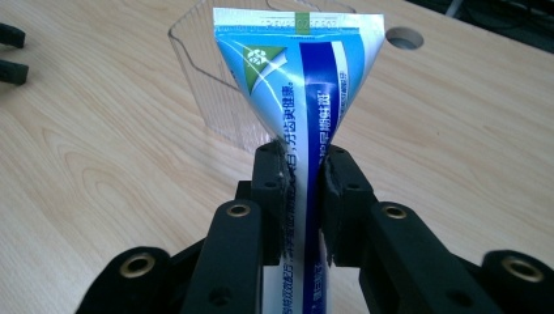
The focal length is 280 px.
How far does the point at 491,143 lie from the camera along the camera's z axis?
0.924 ft

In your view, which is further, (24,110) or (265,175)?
(24,110)

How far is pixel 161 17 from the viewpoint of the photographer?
0.393 meters

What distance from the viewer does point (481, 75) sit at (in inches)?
13.18

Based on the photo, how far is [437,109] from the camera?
30.5 cm

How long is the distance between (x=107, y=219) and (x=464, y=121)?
1.173ft

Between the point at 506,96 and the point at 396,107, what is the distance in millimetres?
131

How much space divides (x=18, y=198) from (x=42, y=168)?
31mm

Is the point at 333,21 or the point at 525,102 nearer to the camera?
the point at 333,21

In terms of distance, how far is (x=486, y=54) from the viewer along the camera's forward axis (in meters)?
0.356

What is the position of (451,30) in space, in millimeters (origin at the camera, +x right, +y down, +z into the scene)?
(238, -172, 382)

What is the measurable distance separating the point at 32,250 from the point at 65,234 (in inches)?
1.00

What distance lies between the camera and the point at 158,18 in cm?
39.2

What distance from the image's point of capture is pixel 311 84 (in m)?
0.083

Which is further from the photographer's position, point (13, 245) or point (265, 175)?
point (13, 245)

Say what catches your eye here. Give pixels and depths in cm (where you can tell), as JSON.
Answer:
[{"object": "tube", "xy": [302, 98], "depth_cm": 8.4}, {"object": "box", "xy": [196, 64]}]

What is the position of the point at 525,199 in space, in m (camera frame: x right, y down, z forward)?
(0.222, 0.037, 0.249)

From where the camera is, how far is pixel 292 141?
0.288 feet
